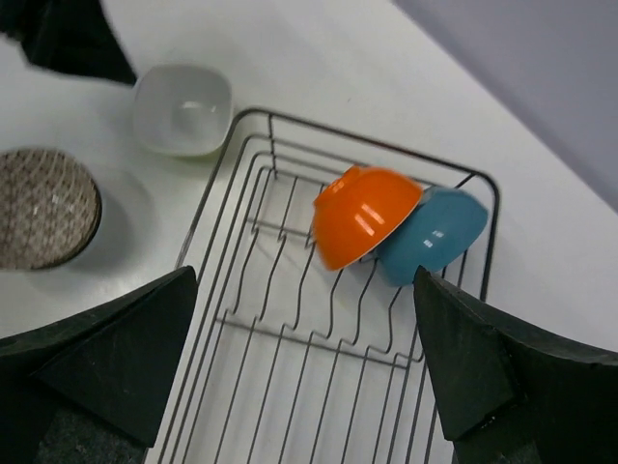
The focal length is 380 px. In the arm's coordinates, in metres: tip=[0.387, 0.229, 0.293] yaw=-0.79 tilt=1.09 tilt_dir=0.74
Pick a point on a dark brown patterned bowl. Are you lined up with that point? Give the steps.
Dark brown patterned bowl: at (50, 197)
Going straight down, the gripper lands at: (296, 300)
Gap right in the image ≈ -0.256 m
Gap up in the image ≈ 0.103 m
Image right, in the arm's axes = (cos(yaw), sin(yaw)) = (cos(-0.79), sin(-0.79)) = (0.704, -0.710)
Image up, in the arm's axes = (-sin(yaw), cos(yaw)) = (0.710, 0.704)
Move = gap right · image right + gap up · image up = -0.256 · (0.704, -0.710) + 0.103 · (0.710, 0.704) = (-0.107, 0.254) m
Target = tip + move = (0.387, 0.229) + (-0.107, 0.254) = (0.280, 0.483) m
Distance to move = √((-0.107)² + 0.254²) = 0.276 m
Lined up (within 0.02 m)? 0.276 ≥ 0.02, so no
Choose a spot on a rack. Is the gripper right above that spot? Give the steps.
Rack: at (303, 369)
Going straight down, the gripper lands at: (296, 300)
Gap right in the image ≈ 0.009 m
Gap up in the image ≈ -0.072 m
Image right, in the arm's axes = (cos(yaw), sin(yaw)) = (cos(-0.79), sin(-0.79)) = (0.704, -0.710)
Image up, in the arm's axes = (-sin(yaw), cos(yaw)) = (0.710, 0.704)
Move = gap right · image right + gap up · image up = 0.009 · (0.704, -0.710) + (-0.072) · (0.710, 0.704) = (-0.045, -0.057) m
Target = tip + move = (0.387, 0.229) + (-0.045, -0.057) = (0.342, 0.172) m
Distance to move = √((-0.045)² + (-0.057)²) = 0.073 m
Lined up (within 0.02 m)? 0.073 ≥ 0.02, so no
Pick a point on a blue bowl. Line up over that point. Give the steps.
Blue bowl: at (449, 219)
Going straight down, the gripper lands at: (296, 300)
Gap right in the image ≈ 0.124 m
Gap up in the image ≈ 0.061 m
Image right, in the arm's axes = (cos(yaw), sin(yaw)) = (cos(-0.79), sin(-0.79)) = (0.704, -0.710)
Image up, in the arm's axes = (-sin(yaw), cos(yaw)) = (0.710, 0.704)
Move = gap right · image right + gap up · image up = 0.124 · (0.704, -0.710) + 0.061 · (0.710, 0.704) = (0.131, -0.045) m
Target = tip + move = (0.387, 0.229) + (0.131, -0.045) = (0.518, 0.184) m
Distance to move = √(0.131² + (-0.045)²) = 0.139 m
Lined up to begin with (within 0.02 m)? 0.139 ≥ 0.02, so no
